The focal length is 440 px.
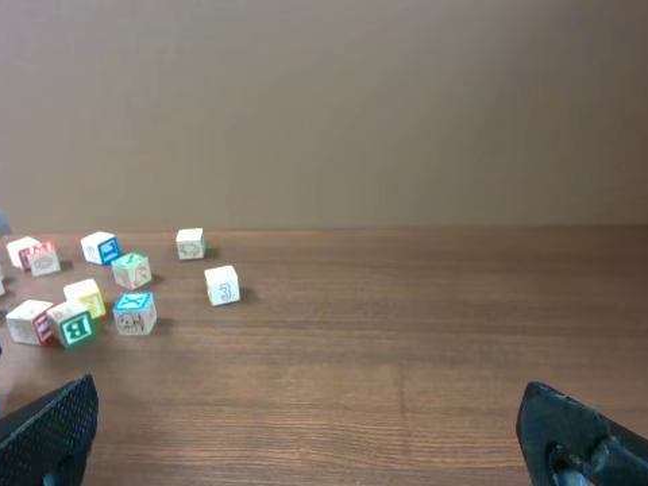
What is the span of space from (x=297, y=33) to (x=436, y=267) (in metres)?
0.331

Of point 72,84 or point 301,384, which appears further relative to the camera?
point 72,84

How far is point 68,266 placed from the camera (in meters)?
0.540

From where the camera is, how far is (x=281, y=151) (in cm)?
59.4

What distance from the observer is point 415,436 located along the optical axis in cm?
30.9

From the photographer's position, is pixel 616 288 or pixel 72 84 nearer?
pixel 616 288

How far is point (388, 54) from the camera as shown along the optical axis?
1.783ft

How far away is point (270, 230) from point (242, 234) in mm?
42

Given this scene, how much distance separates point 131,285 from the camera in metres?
0.489

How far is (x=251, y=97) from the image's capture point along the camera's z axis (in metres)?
0.562

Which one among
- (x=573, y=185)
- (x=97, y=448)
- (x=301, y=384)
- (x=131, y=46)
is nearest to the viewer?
(x=97, y=448)

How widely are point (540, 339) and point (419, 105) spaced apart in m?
0.322

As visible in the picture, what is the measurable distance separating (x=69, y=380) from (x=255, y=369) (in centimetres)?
15.6

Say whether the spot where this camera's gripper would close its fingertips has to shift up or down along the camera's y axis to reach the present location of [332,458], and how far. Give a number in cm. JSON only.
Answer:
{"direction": "down", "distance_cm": 11.0}

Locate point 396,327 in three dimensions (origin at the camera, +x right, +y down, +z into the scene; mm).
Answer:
(69, 81, 425)

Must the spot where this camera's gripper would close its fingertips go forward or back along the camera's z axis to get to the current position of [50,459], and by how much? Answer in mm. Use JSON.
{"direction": "back", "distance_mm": 18}

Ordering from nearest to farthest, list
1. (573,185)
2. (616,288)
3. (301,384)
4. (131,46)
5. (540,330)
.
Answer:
(301,384)
(540,330)
(616,288)
(131,46)
(573,185)

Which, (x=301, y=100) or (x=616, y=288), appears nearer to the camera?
(x=616, y=288)

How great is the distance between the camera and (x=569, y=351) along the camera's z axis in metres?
0.392

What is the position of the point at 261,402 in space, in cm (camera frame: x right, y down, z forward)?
(-4.9, 12.4, 33.6)

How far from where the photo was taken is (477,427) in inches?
12.47

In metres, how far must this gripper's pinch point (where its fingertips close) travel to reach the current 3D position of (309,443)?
0.234

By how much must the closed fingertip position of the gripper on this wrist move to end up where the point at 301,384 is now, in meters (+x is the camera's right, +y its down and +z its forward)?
(-0.015, 0.080, 0.261)

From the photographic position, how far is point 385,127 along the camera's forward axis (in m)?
0.583

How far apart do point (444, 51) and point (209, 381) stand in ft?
1.526

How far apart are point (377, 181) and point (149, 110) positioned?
321 millimetres

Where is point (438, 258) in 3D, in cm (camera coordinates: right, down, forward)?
(14.2, 1.9, 55.4)
